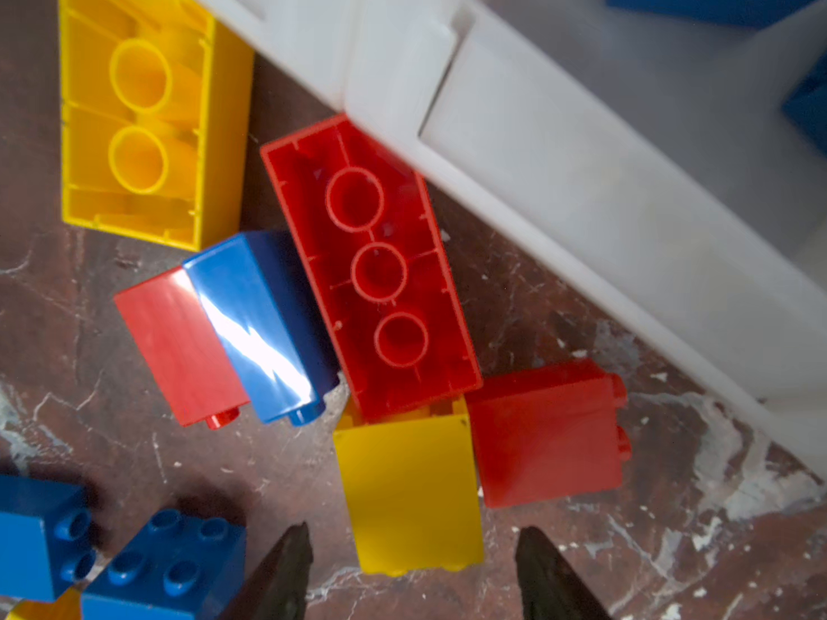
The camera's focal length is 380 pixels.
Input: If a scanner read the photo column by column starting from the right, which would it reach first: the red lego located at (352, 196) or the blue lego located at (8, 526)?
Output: The red lego
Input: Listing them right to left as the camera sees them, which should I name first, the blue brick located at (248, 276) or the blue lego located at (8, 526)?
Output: The blue brick
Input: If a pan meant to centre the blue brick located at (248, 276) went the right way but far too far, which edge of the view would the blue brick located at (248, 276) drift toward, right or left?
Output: Right
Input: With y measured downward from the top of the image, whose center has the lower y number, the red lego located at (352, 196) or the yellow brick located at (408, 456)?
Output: The red lego
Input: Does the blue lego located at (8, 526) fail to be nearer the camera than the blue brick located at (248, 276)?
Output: Yes
